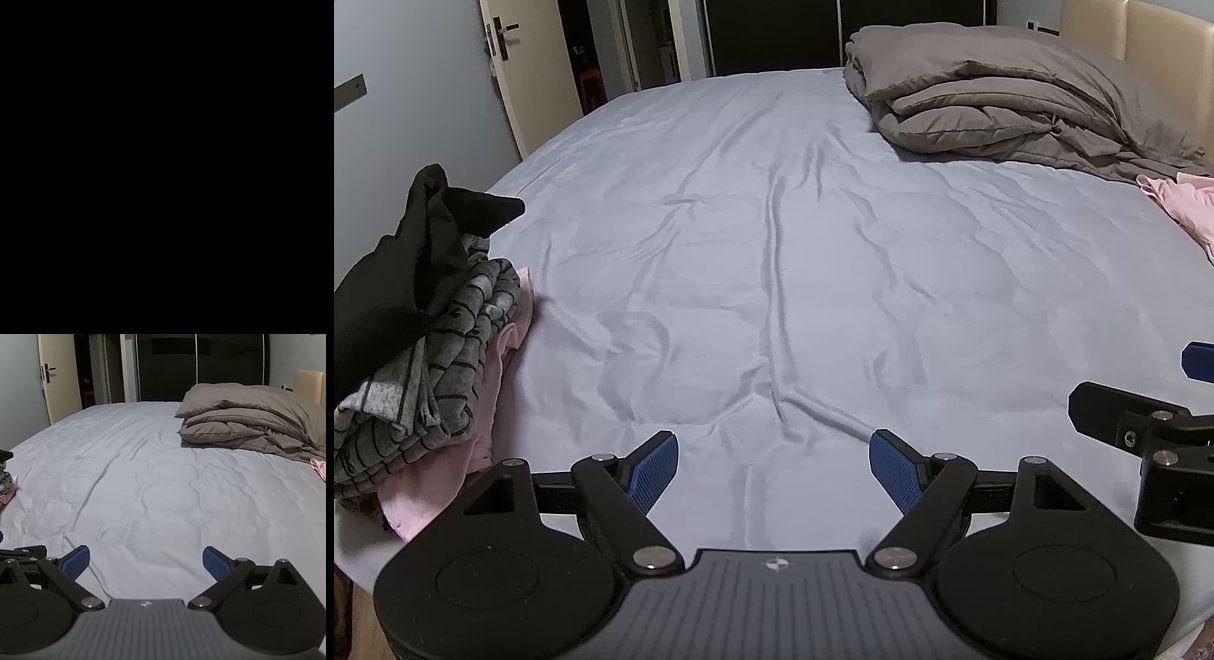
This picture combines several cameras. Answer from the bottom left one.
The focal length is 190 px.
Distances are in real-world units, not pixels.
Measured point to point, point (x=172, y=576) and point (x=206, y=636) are 228 mm apart.
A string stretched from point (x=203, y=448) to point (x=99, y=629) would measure 646 mm.
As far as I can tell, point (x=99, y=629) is 40 mm from the camera.
